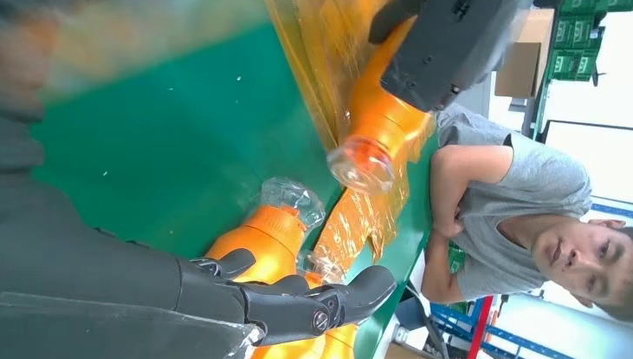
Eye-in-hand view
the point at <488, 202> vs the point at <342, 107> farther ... The point at <488, 202>
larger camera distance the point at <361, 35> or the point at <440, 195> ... The point at <440, 195>
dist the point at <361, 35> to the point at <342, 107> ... 0.08 metres
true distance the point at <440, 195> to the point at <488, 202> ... 0.11 metres
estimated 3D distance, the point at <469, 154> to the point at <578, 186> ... 0.21 metres
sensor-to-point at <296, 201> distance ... 0.33 metres
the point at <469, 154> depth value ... 0.79 metres
